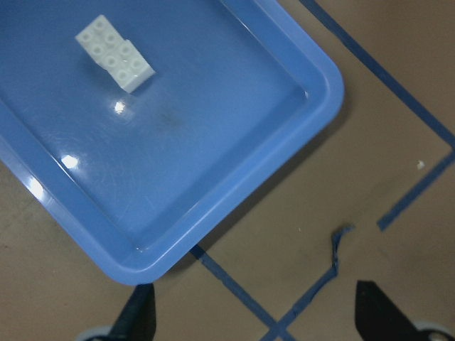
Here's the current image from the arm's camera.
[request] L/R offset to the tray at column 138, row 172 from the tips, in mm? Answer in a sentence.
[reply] Measured left/right from the fingertips, the tray at column 138, row 172 sits 98 millimeters to the left.
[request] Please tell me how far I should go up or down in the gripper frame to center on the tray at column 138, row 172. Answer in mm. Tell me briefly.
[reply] You'd move 42 millimeters up.
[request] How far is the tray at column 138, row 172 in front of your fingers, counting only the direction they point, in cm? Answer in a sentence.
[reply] The fingertips would come level with the tray at column 138, row 172 after a forward move of 15.1 centimeters.
